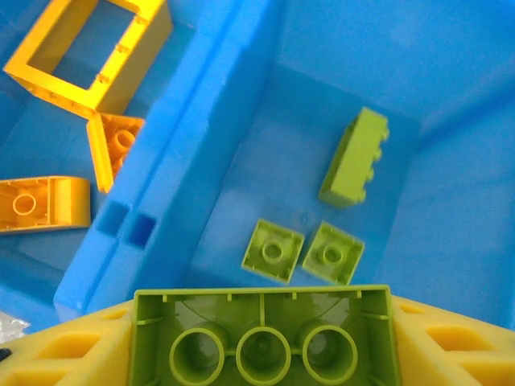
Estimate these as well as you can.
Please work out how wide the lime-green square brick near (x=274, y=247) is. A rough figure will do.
0.03 metres
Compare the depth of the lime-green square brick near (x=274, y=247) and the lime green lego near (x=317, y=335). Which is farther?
the lime-green square brick
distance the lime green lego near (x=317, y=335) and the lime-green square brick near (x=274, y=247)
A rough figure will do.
0.12 metres
